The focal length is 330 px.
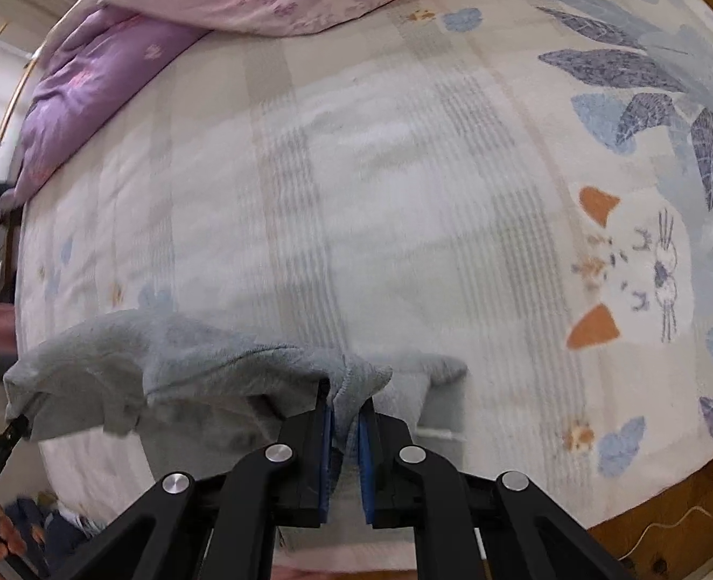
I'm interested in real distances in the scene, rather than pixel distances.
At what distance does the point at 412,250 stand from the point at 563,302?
0.522 ft

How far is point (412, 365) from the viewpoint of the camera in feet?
0.98

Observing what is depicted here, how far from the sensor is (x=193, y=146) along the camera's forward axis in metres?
0.42

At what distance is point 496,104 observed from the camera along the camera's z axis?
31.2 centimetres

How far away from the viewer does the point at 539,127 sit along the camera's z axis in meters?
0.29

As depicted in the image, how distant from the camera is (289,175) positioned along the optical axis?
0.37 meters

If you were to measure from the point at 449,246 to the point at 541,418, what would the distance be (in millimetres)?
191

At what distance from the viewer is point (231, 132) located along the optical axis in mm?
403

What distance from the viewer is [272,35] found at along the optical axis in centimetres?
40.3

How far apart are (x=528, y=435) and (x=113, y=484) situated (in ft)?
2.22

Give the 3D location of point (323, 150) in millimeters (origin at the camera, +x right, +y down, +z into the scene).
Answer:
(-36, -161, 361)

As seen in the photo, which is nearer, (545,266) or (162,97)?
(545,266)

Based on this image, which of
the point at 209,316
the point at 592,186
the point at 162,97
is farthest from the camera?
the point at 162,97

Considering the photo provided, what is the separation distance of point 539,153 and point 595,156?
0.07 m

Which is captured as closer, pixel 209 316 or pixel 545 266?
pixel 545 266

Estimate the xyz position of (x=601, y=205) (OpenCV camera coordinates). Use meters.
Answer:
(0.256, -0.092, 0.270)

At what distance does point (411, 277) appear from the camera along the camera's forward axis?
0.32m

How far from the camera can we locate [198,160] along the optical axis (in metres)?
0.41

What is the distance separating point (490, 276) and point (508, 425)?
144 millimetres

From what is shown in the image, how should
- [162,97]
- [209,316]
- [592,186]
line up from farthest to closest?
[162,97] → [209,316] → [592,186]

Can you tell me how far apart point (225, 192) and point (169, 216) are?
0.340ft

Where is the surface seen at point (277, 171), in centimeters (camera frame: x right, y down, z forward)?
(-9.2, -14.3, 37.2)
